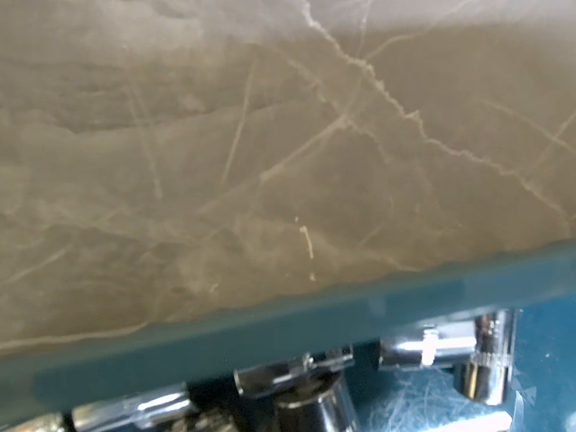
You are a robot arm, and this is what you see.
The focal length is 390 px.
If I'm looking through this camera, how far away is point [130, 45]? Use mm. Format: JSON
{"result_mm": 108}
how far away is point [278, 41] from the camera in this shot
Use mm. Format: JSON
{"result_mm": 108}
How much distance separates the camera from point [47, 291]? Use mm. Format: JSON
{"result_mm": 110}
